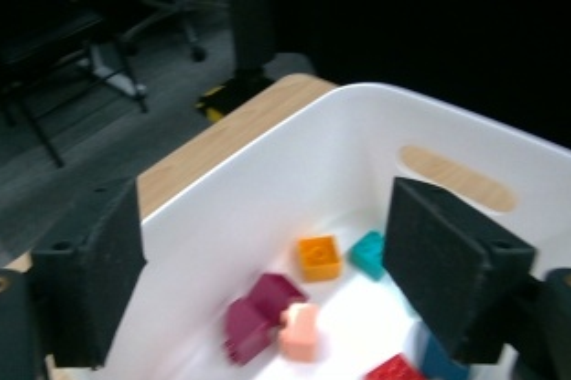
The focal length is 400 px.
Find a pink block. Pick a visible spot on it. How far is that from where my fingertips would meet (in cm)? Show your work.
Where the fingertips would meet: at (258, 202), depth ≈ 10.8 cm
Pink block: at (299, 331), depth ≈ 28.0 cm
Forward = object depth − fingertip depth = 28.0 − 10.8 = 17.2 cm
Right of the fingertips ≈ 3.6 cm
Down from the fingertips ≈ 8.4 cm
Distance = √(forward² + right² + down²) = √(17.2² + 3.6² + 8.4²) = 19.5 cm
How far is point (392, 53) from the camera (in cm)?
114.2
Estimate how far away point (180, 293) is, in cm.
26.6
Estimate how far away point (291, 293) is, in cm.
31.6
